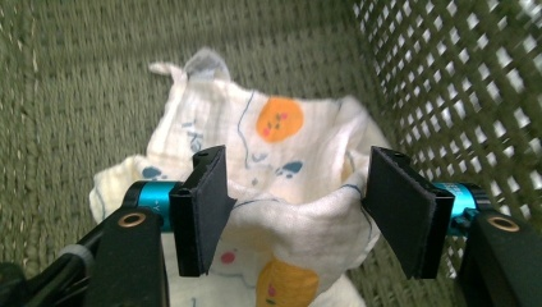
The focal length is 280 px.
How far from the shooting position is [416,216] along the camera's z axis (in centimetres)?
7.3

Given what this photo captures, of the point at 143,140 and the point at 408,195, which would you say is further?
the point at 143,140

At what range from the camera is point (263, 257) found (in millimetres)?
123

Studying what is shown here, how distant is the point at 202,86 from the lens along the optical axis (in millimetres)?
203

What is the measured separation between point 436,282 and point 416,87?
0.127 meters

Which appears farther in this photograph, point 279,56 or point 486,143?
point 279,56

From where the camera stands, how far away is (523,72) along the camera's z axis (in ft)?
0.365

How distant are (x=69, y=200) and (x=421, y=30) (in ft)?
0.784

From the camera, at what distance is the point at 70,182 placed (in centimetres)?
17.9

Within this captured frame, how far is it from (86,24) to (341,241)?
0.236 metres

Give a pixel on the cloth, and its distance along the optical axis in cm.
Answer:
(281, 159), 18.8 cm

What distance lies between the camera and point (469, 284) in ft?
0.215

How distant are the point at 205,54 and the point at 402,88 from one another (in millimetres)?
144

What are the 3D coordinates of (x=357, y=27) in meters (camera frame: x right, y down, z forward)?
(0.070, -0.102, 0.224)

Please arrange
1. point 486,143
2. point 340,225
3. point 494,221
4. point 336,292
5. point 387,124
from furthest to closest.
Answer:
point 387,124, point 336,292, point 486,143, point 340,225, point 494,221

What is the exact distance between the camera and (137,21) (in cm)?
21.3

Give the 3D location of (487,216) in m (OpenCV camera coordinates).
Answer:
(0.053, 0.015, 0.067)

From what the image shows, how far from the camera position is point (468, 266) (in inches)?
2.63
